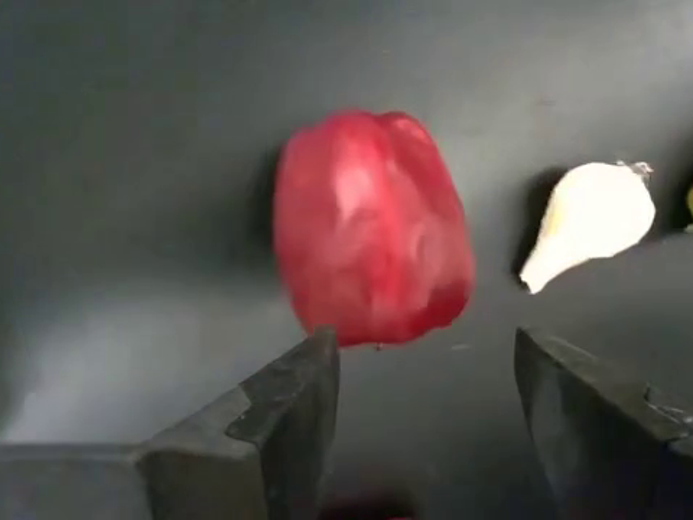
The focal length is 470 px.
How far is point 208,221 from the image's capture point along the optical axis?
7.58 inches

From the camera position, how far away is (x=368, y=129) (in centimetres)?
14.4

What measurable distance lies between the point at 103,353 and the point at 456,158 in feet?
0.552

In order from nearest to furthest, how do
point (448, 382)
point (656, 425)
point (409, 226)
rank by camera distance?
point (656, 425) → point (409, 226) → point (448, 382)

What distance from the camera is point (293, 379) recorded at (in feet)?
0.256

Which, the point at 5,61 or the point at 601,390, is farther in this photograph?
the point at 5,61

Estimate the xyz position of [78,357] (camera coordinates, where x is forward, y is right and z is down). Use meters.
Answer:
(0.192, -0.105, 0.038)

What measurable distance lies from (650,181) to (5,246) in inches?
11.28

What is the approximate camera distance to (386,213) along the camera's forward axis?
5.43 inches

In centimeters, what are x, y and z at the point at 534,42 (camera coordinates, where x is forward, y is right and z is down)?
(20.4, 8.5, -9.8)

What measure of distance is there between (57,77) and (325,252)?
0.395 ft

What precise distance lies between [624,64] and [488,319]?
0.457ft

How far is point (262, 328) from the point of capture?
0.203m

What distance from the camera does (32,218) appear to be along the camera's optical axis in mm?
182

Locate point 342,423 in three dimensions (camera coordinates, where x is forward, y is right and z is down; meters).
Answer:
(0.217, -0.001, 0.076)

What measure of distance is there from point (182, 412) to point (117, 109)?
0.124 meters

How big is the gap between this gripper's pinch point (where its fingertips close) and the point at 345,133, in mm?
70

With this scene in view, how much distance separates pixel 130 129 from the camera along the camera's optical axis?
0.182 m

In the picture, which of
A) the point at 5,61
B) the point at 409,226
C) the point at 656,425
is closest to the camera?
the point at 656,425

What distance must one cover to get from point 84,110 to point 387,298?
0.132 m

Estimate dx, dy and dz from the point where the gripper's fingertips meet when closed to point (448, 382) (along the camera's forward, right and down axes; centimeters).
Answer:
(11.5, 3.0, 3.9)

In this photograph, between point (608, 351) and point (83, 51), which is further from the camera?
point (608, 351)

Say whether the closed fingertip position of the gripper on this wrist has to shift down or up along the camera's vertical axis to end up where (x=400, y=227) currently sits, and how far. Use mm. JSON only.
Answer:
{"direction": "up", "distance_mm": 30}

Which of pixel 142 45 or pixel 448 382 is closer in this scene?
pixel 142 45

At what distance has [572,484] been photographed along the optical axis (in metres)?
0.076

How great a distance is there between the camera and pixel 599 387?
70mm

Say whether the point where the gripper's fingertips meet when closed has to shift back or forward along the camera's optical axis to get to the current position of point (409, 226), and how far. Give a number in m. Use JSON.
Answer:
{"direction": "forward", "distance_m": 0.034}
